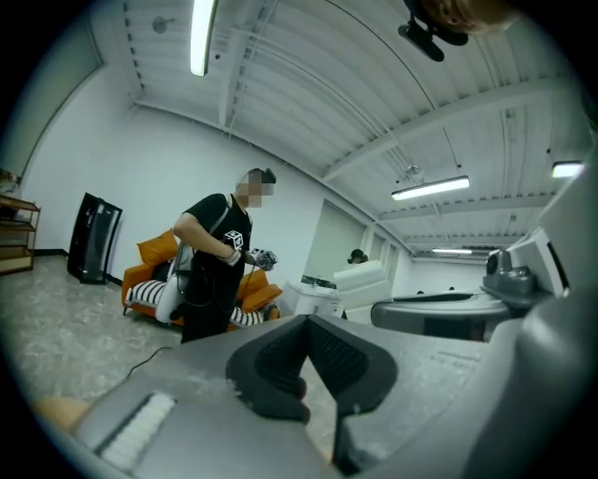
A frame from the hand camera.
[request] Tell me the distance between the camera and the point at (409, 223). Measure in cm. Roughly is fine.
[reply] The z-distance from the camera to the point at (409, 223) is 315 cm.
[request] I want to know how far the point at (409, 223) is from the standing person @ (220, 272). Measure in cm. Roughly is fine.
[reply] The vector from the point at (409, 223) to the standing person @ (220, 272) has a length of 408 cm.
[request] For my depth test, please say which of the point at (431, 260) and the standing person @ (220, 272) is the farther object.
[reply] When the point at (431, 260) and the standing person @ (220, 272) are compared by camera distance, the farther is the point at (431, 260).
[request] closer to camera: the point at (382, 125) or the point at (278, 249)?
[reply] Of the point at (382, 125) and the point at (278, 249), the shallower in depth is the point at (382, 125).
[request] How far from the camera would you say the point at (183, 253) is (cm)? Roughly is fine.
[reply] The point at (183, 253) is at a depth of 67 cm.
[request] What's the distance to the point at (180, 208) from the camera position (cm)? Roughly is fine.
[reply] From the lens, the point at (180, 208) is about 149 cm away.
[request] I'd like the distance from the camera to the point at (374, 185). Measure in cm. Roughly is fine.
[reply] The point at (374, 185) appears at a camera distance of 236 cm.
